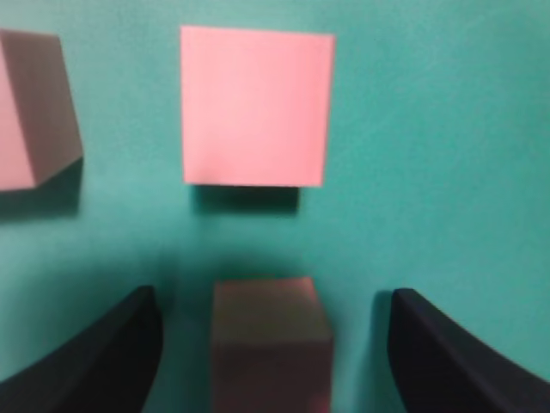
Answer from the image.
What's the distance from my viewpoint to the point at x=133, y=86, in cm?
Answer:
10.9 centimeters
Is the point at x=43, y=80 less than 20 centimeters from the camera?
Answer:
yes
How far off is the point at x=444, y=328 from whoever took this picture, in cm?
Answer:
9.3 centimeters
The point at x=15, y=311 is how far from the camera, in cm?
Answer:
12.7 centimeters
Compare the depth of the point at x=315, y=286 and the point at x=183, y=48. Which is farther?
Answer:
the point at x=315, y=286
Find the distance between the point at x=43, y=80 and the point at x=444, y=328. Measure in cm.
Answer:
10.2 centimeters
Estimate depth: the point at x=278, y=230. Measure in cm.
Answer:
12.7 centimeters
